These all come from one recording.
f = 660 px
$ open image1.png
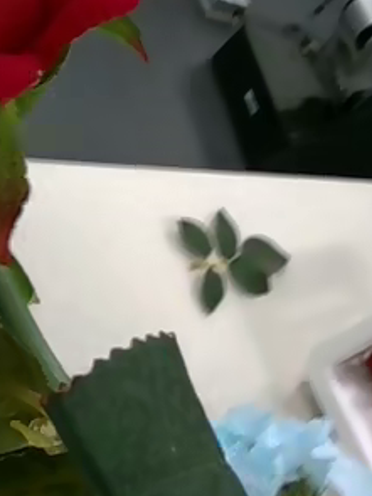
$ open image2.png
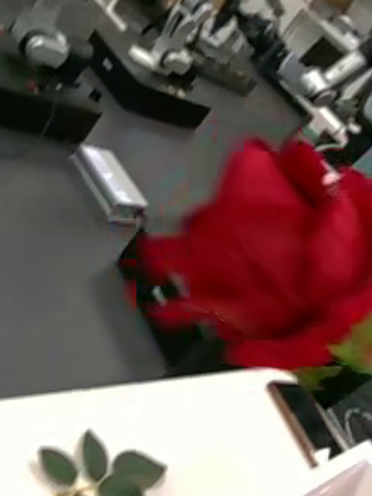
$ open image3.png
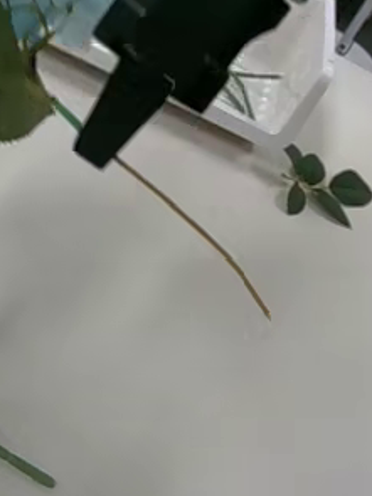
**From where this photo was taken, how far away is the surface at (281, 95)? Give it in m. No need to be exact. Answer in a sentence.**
The surface at (281, 95) lies at roughly 0.8 metres from the camera.

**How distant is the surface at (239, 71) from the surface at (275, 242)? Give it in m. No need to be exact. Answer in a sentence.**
The estimated distance from the surface at (239, 71) to the surface at (275, 242) is 0.3 metres.

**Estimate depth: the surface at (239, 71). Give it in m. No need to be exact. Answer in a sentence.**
From the lens, the surface at (239, 71) is about 0.8 metres away.

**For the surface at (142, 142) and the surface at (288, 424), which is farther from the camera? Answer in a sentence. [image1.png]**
Given the surface at (142, 142) and the surface at (288, 424), the farther one from the lens is the surface at (142, 142).

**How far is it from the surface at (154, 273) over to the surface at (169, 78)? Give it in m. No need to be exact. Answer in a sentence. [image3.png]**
The surface at (154, 273) and the surface at (169, 78) sit about 0.3 metres from each other.

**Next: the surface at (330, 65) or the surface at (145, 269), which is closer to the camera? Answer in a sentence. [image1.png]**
For the surface at (330, 65) versus the surface at (145, 269), closer to the camera is the surface at (145, 269).

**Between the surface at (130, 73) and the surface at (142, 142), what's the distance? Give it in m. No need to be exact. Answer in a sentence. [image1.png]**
The distance of the surface at (130, 73) from the surface at (142, 142) is about 0.3 metres.

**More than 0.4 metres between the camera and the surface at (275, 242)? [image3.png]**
Yes.

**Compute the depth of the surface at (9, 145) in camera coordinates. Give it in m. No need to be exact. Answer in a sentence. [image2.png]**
The distance between the lens and the surface at (9, 145) is 2.6 metres.

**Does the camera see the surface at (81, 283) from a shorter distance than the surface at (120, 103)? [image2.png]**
Yes.

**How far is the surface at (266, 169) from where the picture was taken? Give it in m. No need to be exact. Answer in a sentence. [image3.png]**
Along the camera's viewing axis, the surface at (266, 169) is 0.7 metres out.

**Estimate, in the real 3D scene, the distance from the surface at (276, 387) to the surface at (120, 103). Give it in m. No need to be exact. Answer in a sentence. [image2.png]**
The distance separating the surface at (276, 387) and the surface at (120, 103) is roughly 2.9 metres.

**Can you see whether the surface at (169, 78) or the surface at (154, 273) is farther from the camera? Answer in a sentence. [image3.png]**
For the surface at (169, 78) versus the surface at (154, 273), the deeper object is the surface at (154, 273).

